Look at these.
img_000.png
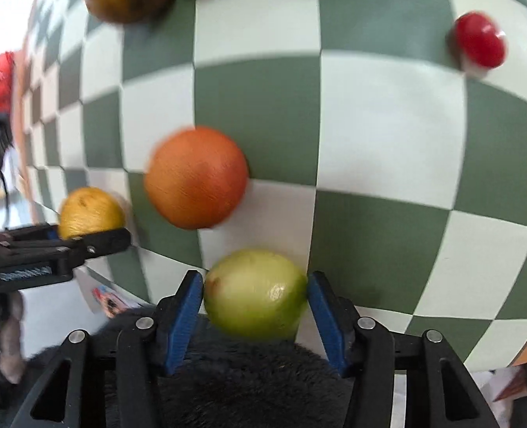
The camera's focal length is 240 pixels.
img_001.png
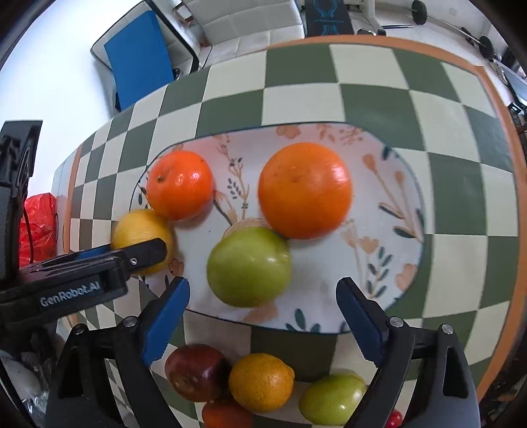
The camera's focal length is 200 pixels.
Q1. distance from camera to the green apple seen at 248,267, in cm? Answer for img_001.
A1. 11.5 cm

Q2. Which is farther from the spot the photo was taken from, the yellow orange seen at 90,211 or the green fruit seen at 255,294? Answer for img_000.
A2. the yellow orange

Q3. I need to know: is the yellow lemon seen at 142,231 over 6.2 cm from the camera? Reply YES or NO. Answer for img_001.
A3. YES

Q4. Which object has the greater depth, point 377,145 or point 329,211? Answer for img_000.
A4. point 329,211

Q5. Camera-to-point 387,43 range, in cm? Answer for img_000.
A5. 8.4 cm

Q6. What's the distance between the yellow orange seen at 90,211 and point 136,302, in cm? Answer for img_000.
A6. 14.5 cm

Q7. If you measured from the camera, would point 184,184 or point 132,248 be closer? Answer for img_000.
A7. point 184,184

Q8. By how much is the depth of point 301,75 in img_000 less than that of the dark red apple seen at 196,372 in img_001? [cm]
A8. 3.0 cm

